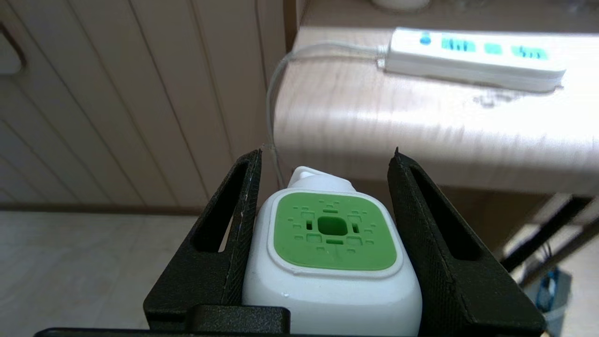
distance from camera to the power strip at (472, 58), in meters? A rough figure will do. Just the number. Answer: 0.29
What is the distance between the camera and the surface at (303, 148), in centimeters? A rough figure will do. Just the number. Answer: 29
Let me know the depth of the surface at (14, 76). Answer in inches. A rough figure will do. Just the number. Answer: 28
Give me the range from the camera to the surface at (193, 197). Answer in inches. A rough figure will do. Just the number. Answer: 39
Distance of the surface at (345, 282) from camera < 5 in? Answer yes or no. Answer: Yes.
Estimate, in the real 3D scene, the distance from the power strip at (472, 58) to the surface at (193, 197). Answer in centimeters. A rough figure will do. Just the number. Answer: 89
